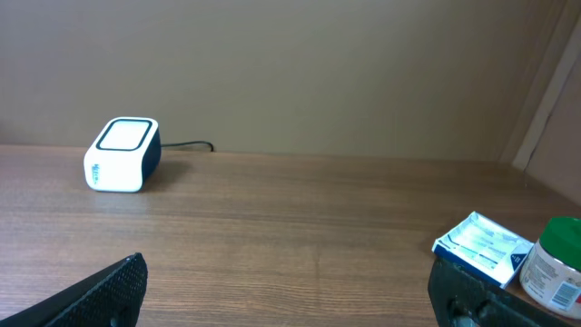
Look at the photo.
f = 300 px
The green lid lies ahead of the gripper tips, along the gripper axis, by 172 millimetres.
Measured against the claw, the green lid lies right.
